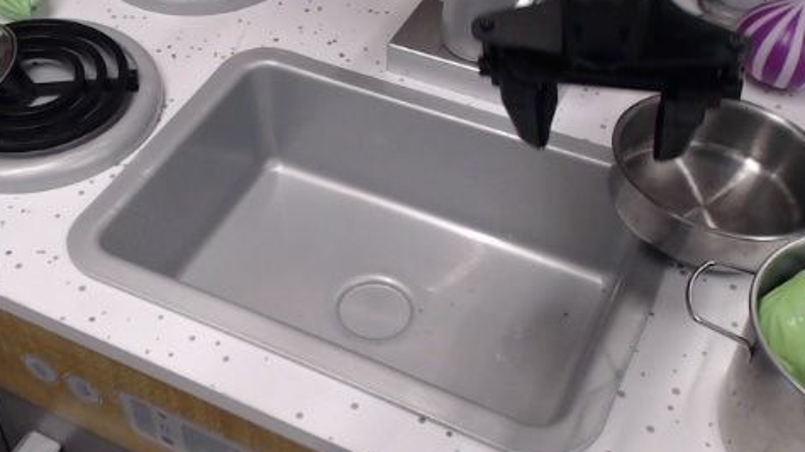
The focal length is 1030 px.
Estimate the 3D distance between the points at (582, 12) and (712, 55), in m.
0.05
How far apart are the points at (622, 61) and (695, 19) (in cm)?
3.2
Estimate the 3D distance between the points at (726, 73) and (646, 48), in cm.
3.2
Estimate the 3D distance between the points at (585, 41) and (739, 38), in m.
0.06
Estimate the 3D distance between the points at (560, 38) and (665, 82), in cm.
4.5
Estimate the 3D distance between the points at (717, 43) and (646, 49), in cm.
2.5
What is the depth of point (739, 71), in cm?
38.9
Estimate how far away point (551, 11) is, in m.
0.41
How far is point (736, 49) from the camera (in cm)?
37.6
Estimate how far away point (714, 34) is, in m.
0.38
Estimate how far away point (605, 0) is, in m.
0.35
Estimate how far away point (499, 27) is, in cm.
40.8
